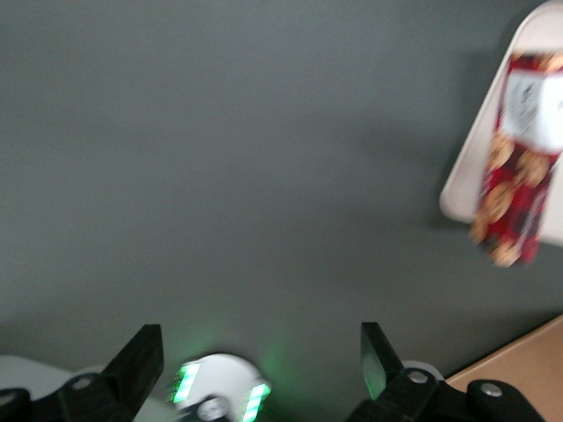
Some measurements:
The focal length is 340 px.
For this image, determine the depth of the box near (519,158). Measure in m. Roughly 0.374 meters from the viewpoint.
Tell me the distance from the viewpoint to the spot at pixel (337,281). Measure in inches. Approximately 22.9 inches.
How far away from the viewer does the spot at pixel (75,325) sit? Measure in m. Close to 0.761 meters.
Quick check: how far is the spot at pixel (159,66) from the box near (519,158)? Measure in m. I get 0.463 meters.
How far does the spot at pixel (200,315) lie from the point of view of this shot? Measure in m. Estimated at 0.678 meters.
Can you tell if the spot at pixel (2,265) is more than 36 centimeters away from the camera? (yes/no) Yes
